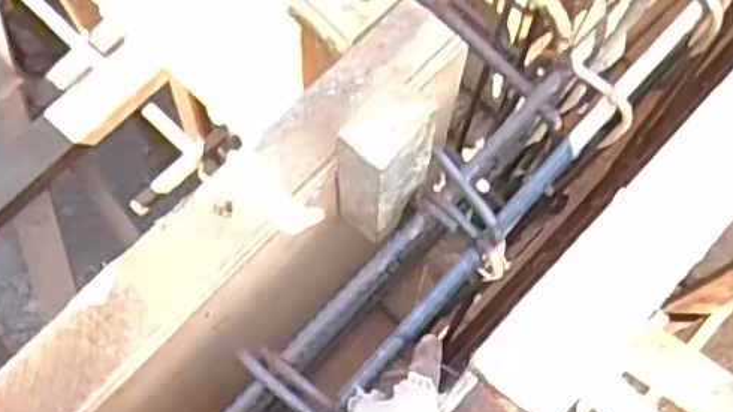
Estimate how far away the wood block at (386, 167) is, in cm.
55.3
